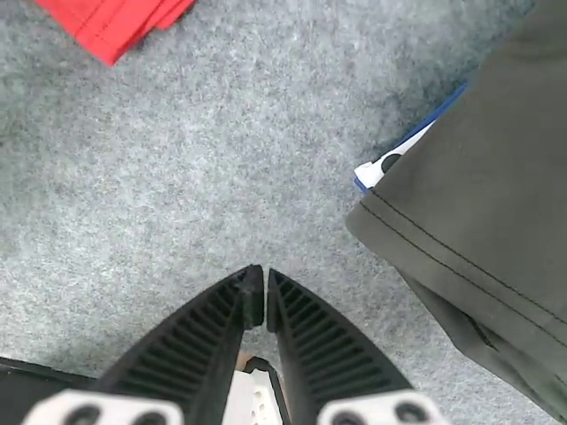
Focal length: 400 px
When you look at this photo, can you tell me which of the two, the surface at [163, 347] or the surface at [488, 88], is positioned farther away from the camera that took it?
surface at [488, 88]
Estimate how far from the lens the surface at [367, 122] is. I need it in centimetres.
20.9
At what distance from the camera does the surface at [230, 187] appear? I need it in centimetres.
22.2
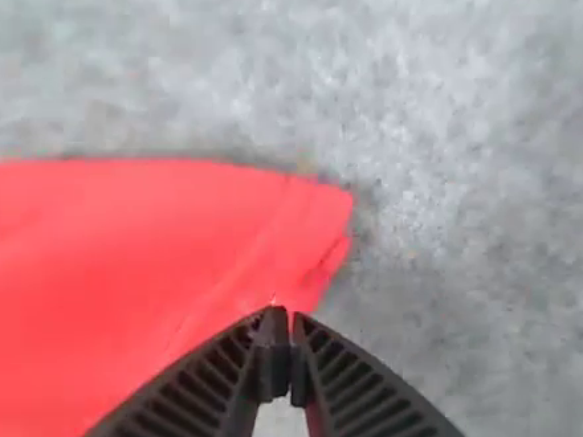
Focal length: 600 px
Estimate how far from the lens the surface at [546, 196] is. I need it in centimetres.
17.4
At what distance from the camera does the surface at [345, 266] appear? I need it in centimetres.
16.7
